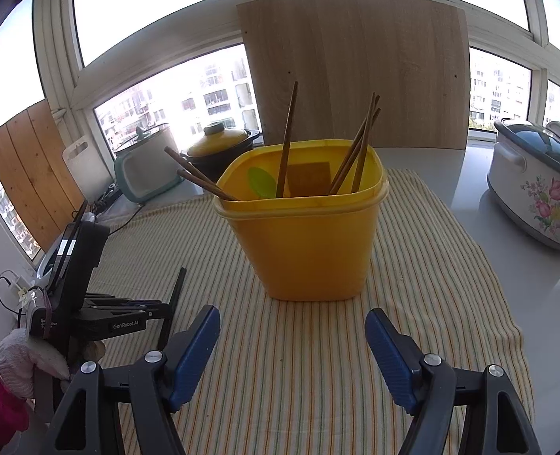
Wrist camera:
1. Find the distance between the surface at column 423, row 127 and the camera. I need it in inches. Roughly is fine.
20 inches.
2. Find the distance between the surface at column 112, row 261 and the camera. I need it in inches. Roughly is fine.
15 inches.
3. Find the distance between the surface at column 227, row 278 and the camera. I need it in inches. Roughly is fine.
12 inches.
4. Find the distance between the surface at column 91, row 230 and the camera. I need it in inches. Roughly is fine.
6 inches.
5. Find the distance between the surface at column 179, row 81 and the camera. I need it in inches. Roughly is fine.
23 inches.
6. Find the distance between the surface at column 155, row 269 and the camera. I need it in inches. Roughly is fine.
14 inches.
